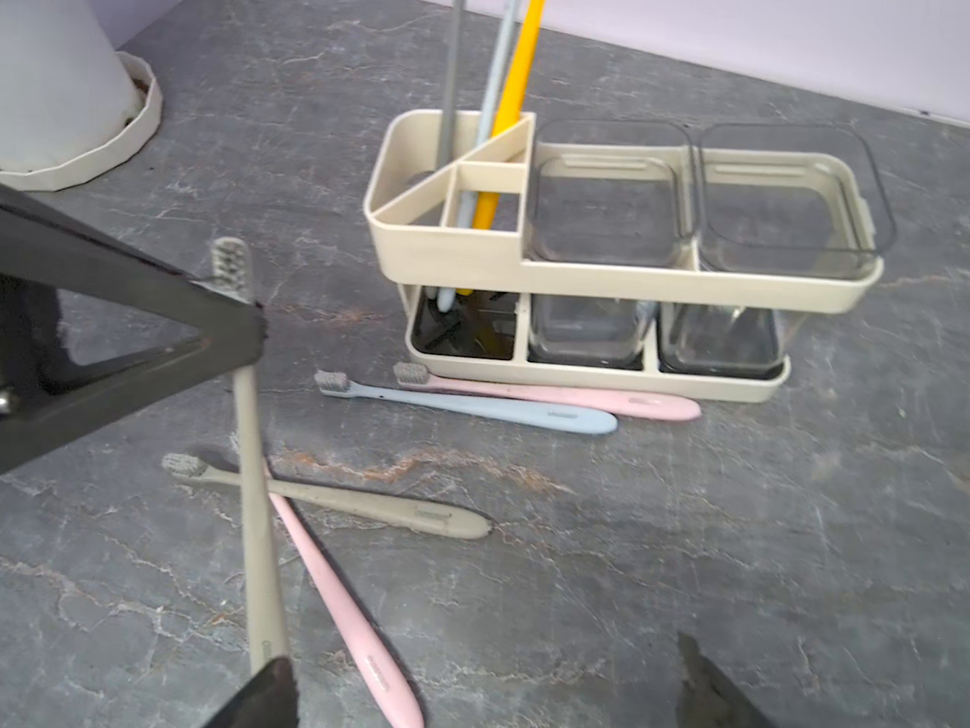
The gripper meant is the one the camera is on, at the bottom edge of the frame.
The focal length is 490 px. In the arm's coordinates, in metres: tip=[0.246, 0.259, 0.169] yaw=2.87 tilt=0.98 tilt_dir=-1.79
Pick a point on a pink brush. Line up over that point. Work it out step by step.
Pink brush: at (575, 400)
Going straight down, the gripper lands at: (508, 703)
Error right in the picture ≈ 0.043 m
Error up in the picture ≈ 0.149 m
Picture right, in the arm's axes = (cos(yaw), sin(yaw)) = (cos(2.87), sin(2.87)) = (-0.963, 0.268)
Picture up, in the arm's axes = (-sin(yaw), cos(yaw)) = (-0.268, -0.963)
Move = error right × picture right + error up × picture up = 0.043 × (-0.963, 0.268) + 0.149 × (-0.268, -0.963) = (-0.081, -0.132) m
New position = tip + move = (0.246, 0.259) + (-0.081, -0.132) = (0.165, 0.127) m
Length of the move = √((-0.081)² + (-0.132)²) = 0.155 m
Lined up to begin with (within 0.02 m)? 0.155 ≥ 0.02, so no
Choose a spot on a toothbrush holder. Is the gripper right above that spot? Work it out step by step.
Toothbrush holder: at (689, 283)
Going straight down, the gripper lands at: (508, 703)
Error right in the picture ≈ 0.086 m
Error up in the picture ≈ 0.154 m
Picture right, in the arm's axes = (cos(yaw), sin(yaw)) = (cos(2.87), sin(2.87)) = (-0.963, 0.268)
Picture up, in the arm's axes = (-sin(yaw), cos(yaw)) = (-0.268, -0.963)
Move = error right × picture right + error up × picture up = 0.086 × (-0.963, 0.268) + 0.154 × (-0.268, -0.963) = (-0.124, -0.125) m
New position = tip + move = (0.246, 0.259) + (-0.124, -0.125) = (0.122, 0.134) m
Length of the move = √((-0.124)² + (-0.125)²) = 0.176 m
Lined up (within 0.02 m)? 0.176 ≥ 0.02, so no
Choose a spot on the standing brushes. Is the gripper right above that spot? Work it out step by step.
Standing brushes: at (514, 90)
Going straight down, the gripper lands at: (508, 703)
Error right in the picture ≈ 0.009 m
Error up in the picture ≈ 0.218 m
Picture right, in the arm's axes = (cos(yaw), sin(yaw)) = (cos(2.87), sin(2.87)) = (-0.963, 0.268)
Picture up, in the arm's axes = (-sin(yaw), cos(yaw)) = (-0.268, -0.963)
Move = error right × picture right + error up × picture up = 0.009 × (-0.963, 0.268) + 0.218 × (-0.268, -0.963) = (-0.067, -0.208) m
New position = tip + move = (0.246, 0.259) + (-0.067, -0.208) = (0.179, 0.051) m
Length of the move = √((-0.067)² + (-0.208)²) = 0.219 m
Lined up (within 0.02 m)? 0.219 ≥ 0.02, so no
